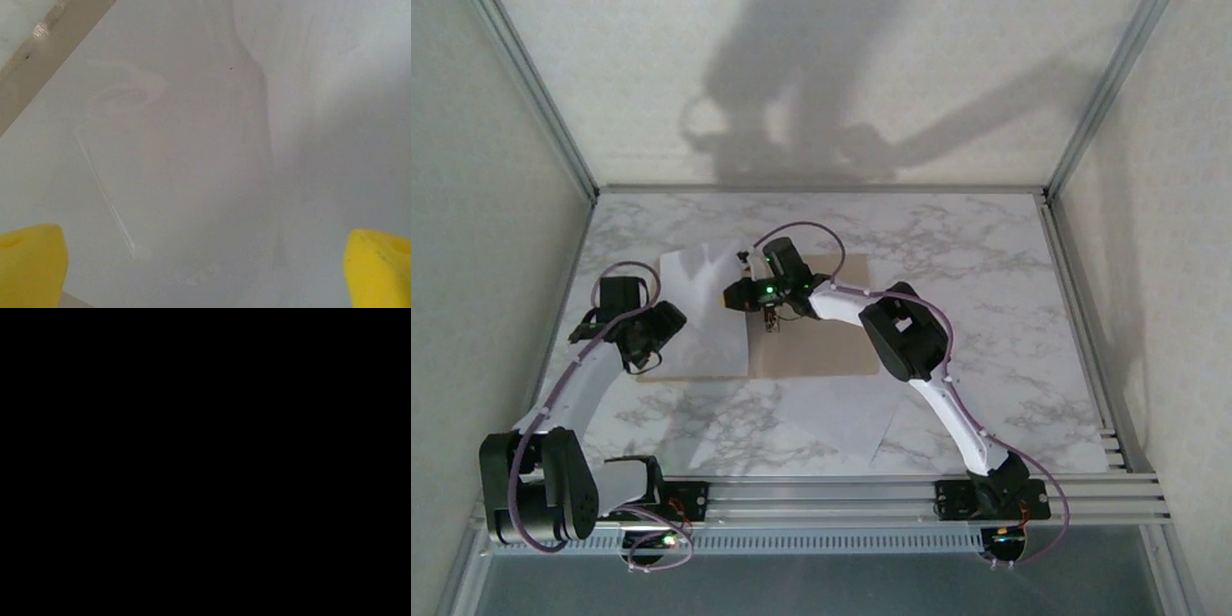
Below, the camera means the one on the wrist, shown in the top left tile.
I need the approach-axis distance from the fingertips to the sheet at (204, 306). 0.048 meters.
